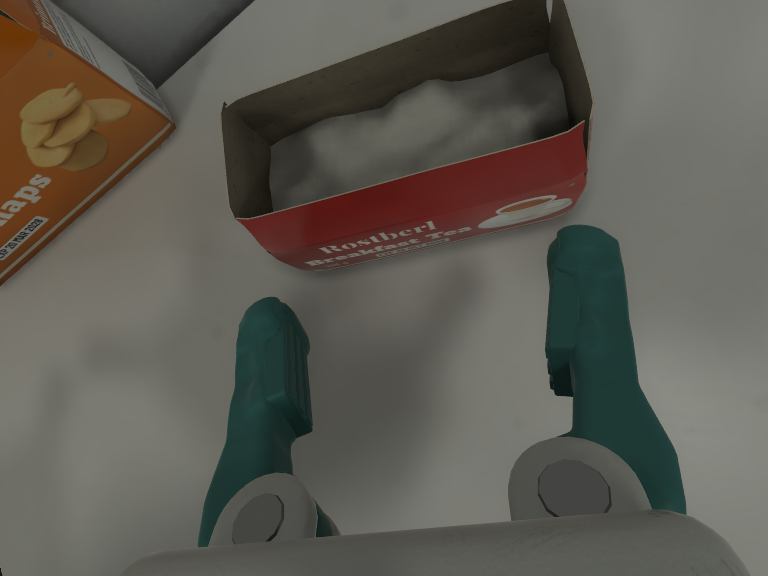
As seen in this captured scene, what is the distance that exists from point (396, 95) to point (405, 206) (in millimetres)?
66

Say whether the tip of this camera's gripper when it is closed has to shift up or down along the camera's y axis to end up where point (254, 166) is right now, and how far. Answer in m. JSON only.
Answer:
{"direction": "up", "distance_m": 0.058}

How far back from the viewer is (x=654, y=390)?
182 mm

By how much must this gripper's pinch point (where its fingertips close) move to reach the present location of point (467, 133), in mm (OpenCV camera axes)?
(26, -68, 55)

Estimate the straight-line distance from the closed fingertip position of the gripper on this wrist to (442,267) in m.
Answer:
0.095

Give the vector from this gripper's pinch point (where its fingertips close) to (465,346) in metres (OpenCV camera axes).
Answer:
(0.031, 0.028, 0.083)

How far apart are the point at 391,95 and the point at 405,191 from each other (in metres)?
0.068

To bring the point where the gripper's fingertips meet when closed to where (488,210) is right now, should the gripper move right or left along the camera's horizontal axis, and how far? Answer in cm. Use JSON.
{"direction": "right", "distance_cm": 3.3}

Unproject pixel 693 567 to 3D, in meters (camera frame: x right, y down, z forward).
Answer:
(0.027, 0.024, 0.036)

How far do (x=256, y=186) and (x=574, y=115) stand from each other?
137 millimetres

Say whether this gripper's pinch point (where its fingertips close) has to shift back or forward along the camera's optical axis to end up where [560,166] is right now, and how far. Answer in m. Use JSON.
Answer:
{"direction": "forward", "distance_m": 0.022}

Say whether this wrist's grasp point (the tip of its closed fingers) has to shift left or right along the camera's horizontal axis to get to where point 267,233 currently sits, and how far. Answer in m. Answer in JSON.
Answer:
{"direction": "left", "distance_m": 0.056}

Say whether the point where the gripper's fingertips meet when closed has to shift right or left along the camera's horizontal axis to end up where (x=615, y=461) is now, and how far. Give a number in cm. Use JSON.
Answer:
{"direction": "right", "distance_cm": 2.4}

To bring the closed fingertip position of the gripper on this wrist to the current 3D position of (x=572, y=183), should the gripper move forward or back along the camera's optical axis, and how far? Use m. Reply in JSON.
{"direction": "forward", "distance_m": 0.037}

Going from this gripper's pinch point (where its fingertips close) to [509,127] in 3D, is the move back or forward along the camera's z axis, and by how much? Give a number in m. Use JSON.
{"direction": "forward", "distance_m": 0.050}

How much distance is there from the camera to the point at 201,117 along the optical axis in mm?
269

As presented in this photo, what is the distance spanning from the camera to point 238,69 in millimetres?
267

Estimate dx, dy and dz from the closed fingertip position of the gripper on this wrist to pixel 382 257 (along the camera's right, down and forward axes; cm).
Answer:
(-1.0, -1.7, 9.5)

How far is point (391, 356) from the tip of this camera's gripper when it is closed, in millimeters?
99

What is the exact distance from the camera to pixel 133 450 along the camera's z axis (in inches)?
9.78
